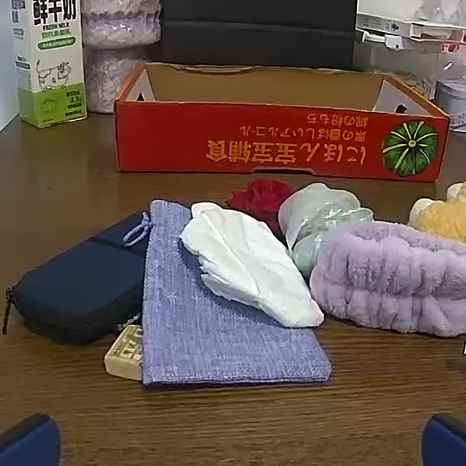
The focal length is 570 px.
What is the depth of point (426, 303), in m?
0.32
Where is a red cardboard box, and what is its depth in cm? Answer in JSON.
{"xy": [235, 120], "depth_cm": 51.7}
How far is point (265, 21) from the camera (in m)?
0.69
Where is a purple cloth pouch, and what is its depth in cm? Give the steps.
Location: (379, 275)
Endpoints: (384, 328), (415, 229)
Span in the image = √((415 − 384)² + (328 − 229)²) = 104 px
Actual span ≈ 6.2 cm
Distance = focal length × actual span ÷ span in the image = 570 × 6.2 ÷ 104 = 34.0 cm
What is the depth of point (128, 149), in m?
0.53
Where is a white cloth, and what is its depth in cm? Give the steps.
Location: (247, 265)
Endpoints: (182, 232), (308, 289)
Span in the image = √((308 − 182)² + (289 − 232)²) = 138 px
Actual span ≈ 8.3 cm
Distance = focal length × actual span ÷ span in the image = 570 × 8.3 ÷ 138 = 34.3 cm
